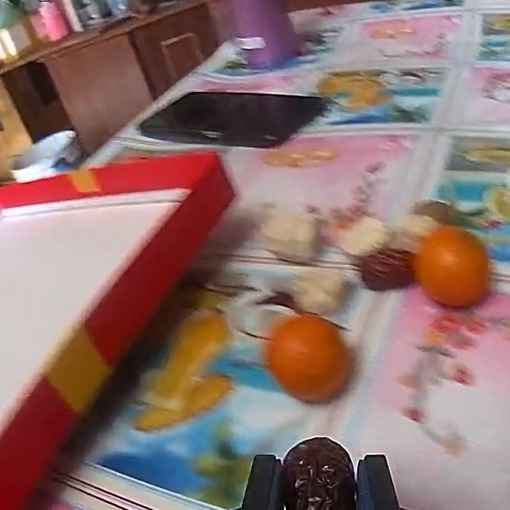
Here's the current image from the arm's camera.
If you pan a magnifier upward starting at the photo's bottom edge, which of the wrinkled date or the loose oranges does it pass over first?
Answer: The wrinkled date.
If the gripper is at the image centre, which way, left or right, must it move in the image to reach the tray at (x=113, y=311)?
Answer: Left.
